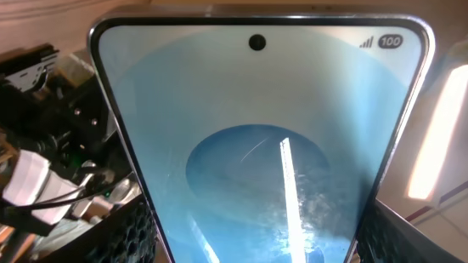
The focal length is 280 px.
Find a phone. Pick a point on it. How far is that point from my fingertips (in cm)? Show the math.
Where the fingertips would meet: at (255, 208), depth: about 9.5 cm
Phone: at (260, 94), depth: about 6.3 cm
Ahead = object depth - fingertip depth = 6.3 - 9.5 = -3.2 cm
Right of the fingertips: about 0.2 cm
Down from the fingertips: about -3.7 cm
Total distance = sqrt(ahead^2 + right^2 + down^2) = sqrt((-3.2)^2 + 0.2^2 + (-3.7)^2) = 4.9 cm
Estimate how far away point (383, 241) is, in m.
0.072
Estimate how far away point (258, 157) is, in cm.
7.3
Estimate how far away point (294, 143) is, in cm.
7.0
